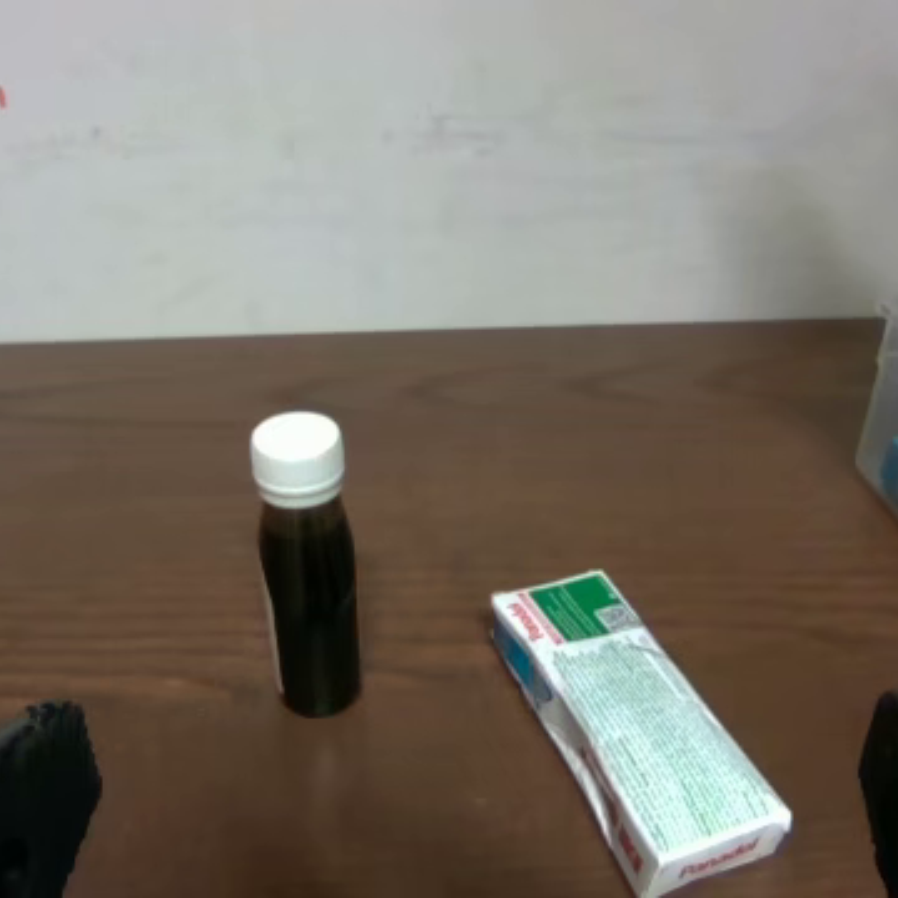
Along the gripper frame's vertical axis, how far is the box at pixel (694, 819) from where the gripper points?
132 mm down
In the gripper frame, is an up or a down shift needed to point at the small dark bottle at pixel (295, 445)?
Down
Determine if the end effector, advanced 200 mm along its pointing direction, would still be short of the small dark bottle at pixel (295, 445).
No
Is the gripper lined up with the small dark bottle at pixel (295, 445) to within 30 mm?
No
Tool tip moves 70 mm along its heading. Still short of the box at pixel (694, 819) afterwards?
Yes
